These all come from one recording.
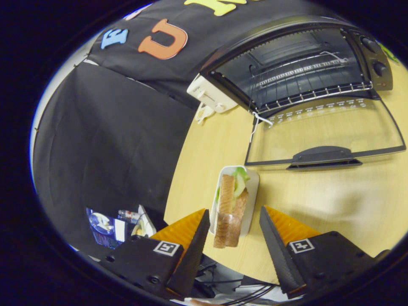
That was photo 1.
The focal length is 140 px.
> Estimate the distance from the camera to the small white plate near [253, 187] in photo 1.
0.219 m
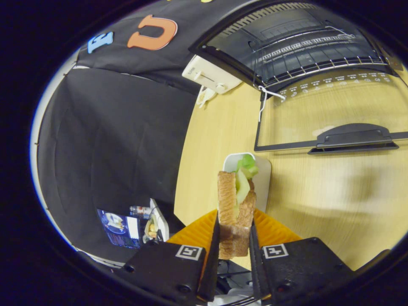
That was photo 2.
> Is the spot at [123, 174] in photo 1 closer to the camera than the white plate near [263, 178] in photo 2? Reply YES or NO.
NO
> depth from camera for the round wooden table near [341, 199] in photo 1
0.102 m
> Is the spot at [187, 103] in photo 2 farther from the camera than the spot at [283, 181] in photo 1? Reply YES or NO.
YES
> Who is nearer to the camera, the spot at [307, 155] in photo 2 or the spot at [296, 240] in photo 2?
the spot at [296, 240] in photo 2
